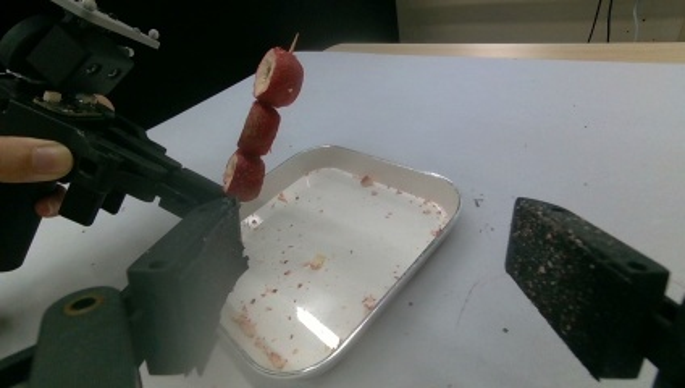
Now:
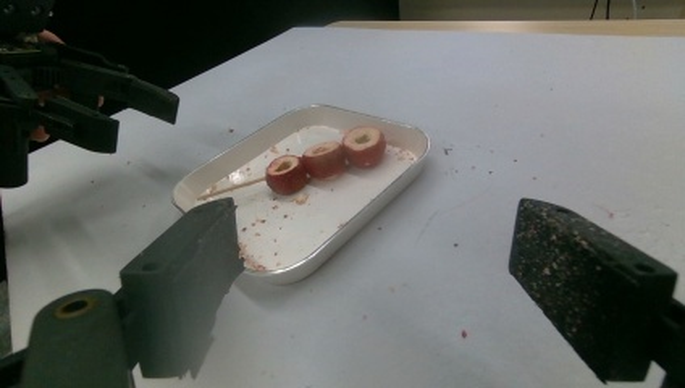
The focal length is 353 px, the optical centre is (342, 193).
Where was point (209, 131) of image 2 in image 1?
[209, 172]
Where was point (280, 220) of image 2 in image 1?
[294, 290]
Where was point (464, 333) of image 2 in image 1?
out of view
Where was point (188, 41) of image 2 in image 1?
[185, 64]
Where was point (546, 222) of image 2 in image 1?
on the gripper
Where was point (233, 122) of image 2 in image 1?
hidden
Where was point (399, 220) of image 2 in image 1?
[433, 293]
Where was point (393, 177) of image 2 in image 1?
[420, 235]
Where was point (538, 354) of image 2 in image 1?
out of view
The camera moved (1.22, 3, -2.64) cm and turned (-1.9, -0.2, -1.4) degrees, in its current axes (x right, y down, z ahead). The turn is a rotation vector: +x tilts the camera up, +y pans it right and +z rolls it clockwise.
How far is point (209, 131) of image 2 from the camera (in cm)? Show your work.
In image 1: (209, 172)
Lens distortion: small
With the camera's turn undone = (209, 172) rotated by (1.9, 0.2, 1.4) degrees = (211, 157)
Disparity in y = 157 - 131 = 26 px
Pixels from centre = 157 - 193 = -36 px
Depth = (focal length × move down - pixels from centre × move ahead) / disparity = (353 × 3 - (-36) × (-2.64)) / 26 = (1059 - 95.04) / 26 = 963.96 / 26 = 37.1 cm
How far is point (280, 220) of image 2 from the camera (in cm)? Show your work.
In image 1: (294, 290)
Lens distortion: small
With the camera's turn undone = (294, 290) rotated by (1.9, 0.2, 1.4) degrees = (293, 276)
Disparity in y = 276 - 220 = 56 px
Pixels from centre = 276 - 193 = 83 px
Depth = (focal length × move down - pixels from centre × move ahead) / disparity = (353 × 3 - 83 × (-2.64)) / 56 = (1059 - (-219.12)) / 56 = 1278.12 / 56 = 22.8 cm
